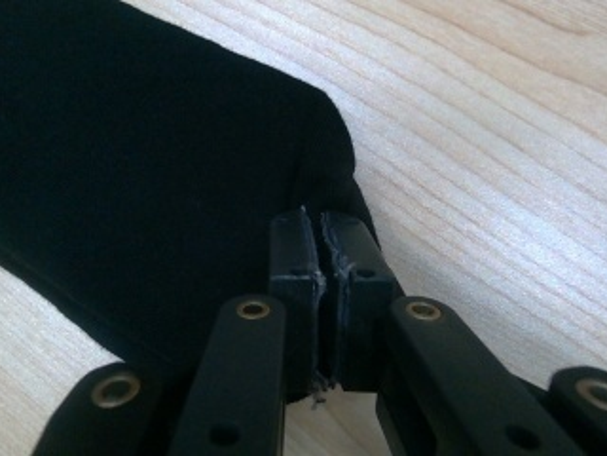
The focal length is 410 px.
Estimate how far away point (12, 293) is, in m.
0.123
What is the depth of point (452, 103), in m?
0.124
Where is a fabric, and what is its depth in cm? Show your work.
Location: (103, 147)
Endpoints: (13, 270), (178, 28)
Apparent size = √((178 - 13)² + (270 - 28)²) = 293 px
Real size ≈ 8.0 cm
Depth = focal length · real size / apparent size = 410 · 8.0 / 293 = 11.2 cm
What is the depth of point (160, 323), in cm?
9.4
